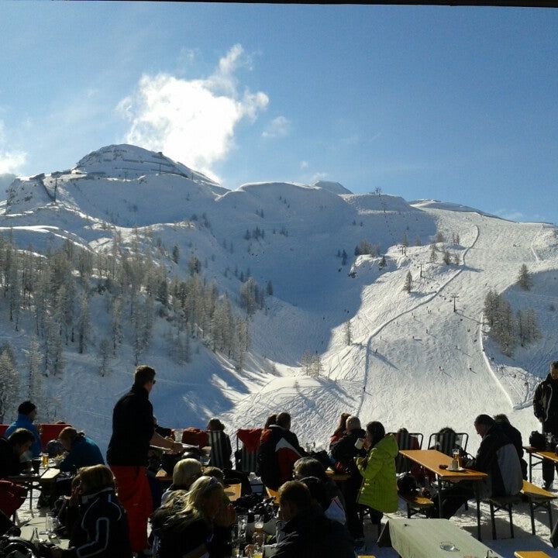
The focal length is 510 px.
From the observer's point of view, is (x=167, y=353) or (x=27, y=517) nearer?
(x=27, y=517)

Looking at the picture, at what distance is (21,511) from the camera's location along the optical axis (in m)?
10.6

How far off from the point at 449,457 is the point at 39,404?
168 feet

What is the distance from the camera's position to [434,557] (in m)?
5.20

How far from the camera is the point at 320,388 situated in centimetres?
6191

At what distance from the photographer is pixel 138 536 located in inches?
274

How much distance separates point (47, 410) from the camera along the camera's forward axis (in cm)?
5294

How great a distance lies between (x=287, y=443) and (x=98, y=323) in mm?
74728

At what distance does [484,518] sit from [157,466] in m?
6.62

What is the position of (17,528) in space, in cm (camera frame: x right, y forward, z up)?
(-309, 607, -296)

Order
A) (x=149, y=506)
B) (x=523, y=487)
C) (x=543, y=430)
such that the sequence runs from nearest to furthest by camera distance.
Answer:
1. (x=149, y=506)
2. (x=523, y=487)
3. (x=543, y=430)

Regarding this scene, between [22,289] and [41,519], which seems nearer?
[41,519]

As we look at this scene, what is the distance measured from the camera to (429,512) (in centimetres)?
946

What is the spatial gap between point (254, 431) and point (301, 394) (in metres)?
49.2

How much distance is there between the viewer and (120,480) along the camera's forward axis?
23.3ft

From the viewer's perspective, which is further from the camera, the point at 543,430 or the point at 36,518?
the point at 543,430

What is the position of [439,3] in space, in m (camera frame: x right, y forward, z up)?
(0.91, 2.92, 1.57)

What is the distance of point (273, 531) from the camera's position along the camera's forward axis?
655 cm

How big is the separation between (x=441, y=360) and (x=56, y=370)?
165 ft

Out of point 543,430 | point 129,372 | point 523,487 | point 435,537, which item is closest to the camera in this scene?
point 435,537

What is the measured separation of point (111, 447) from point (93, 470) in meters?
1.72

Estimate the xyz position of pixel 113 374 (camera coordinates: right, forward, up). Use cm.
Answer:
(-2091, 6488, -1209)

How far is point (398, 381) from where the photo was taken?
66.1 m
